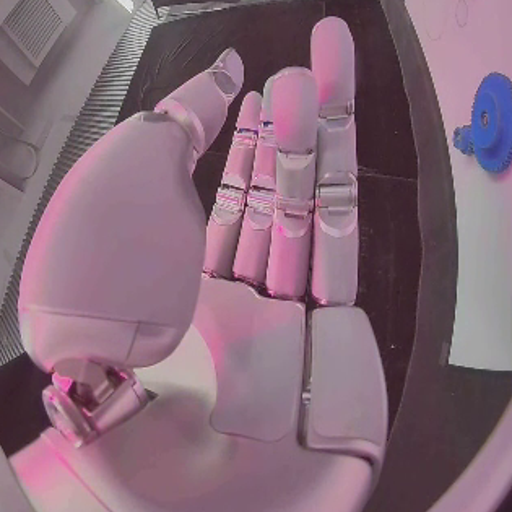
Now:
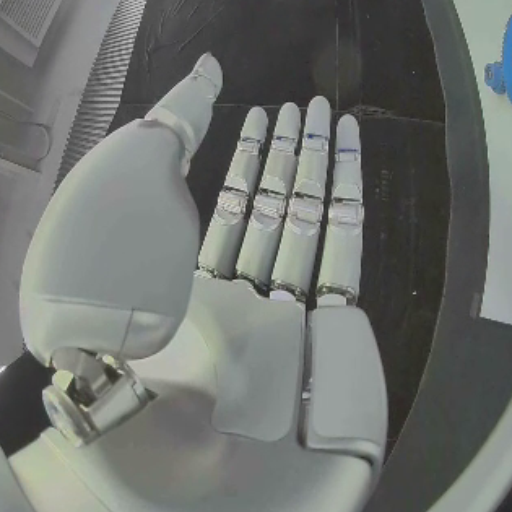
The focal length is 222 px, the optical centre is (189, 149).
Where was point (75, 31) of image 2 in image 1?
[74, 60]
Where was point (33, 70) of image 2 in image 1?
[28, 89]
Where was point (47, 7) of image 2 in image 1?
[51, 30]
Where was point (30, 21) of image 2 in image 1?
[32, 41]
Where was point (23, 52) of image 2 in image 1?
[21, 69]
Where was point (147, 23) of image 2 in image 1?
[144, 64]
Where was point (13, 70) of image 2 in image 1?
[10, 85]
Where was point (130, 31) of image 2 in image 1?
[128, 69]
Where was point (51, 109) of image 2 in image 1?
[42, 131]
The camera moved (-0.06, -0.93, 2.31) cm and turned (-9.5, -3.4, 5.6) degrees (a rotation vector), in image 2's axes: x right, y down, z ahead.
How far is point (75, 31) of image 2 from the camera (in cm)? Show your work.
Match in image 1: (74, 60)
Lens distortion: too large to triangulate
Depth ≈ 175.9 cm
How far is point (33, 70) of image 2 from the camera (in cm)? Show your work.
Match in image 1: (28, 89)
Lens distortion: too large to triangulate
Depth ≈ 153.5 cm
